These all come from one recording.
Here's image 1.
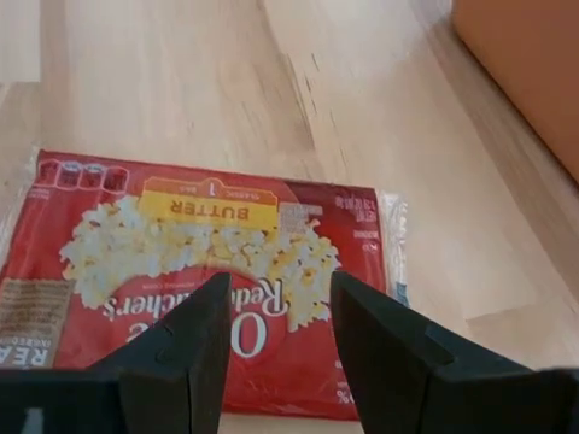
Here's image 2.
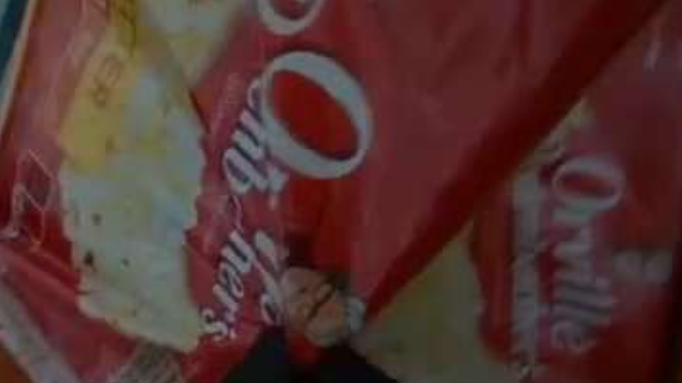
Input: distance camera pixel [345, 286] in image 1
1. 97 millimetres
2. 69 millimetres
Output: 1
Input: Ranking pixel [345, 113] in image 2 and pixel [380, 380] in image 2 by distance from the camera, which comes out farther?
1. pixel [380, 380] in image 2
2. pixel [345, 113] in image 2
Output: 2
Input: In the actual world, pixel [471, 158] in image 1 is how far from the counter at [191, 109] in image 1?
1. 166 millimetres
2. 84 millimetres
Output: 1
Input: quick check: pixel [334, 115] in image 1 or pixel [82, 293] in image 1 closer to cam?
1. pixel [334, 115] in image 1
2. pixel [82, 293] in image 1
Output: 2
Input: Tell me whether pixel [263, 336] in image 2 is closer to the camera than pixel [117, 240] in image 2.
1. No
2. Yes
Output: 2
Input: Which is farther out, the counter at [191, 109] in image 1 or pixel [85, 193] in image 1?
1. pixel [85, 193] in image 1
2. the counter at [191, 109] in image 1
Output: 2
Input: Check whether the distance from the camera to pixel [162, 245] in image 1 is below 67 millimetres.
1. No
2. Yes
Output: 1
